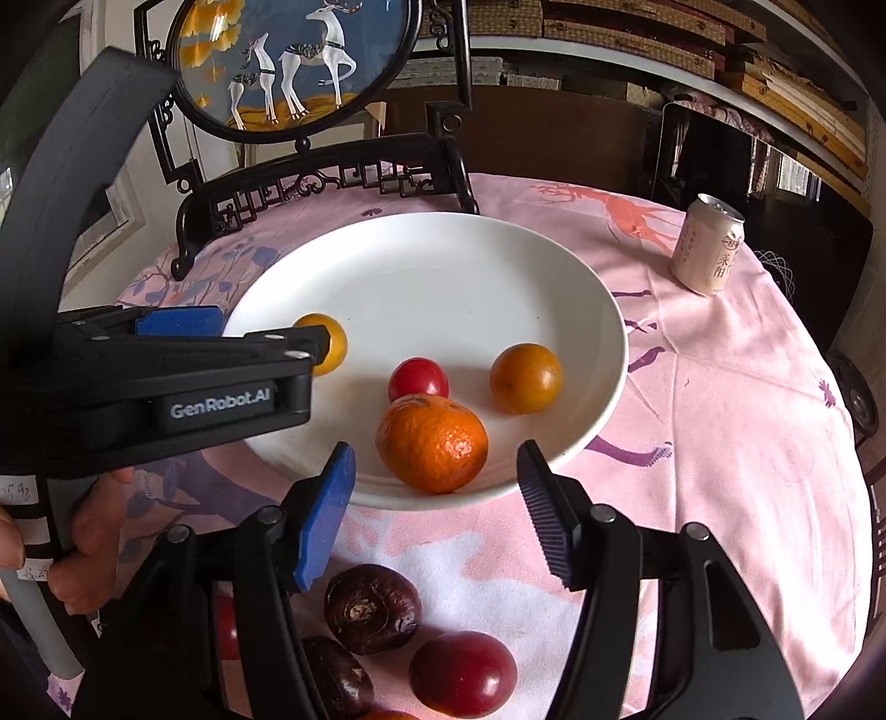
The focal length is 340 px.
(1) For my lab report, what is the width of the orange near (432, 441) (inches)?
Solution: 1.7 in.
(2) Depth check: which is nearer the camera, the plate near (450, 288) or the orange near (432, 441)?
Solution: The orange.
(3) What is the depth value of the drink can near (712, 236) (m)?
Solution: 0.215 m.
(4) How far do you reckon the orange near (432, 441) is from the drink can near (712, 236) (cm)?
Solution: 29.8 cm.
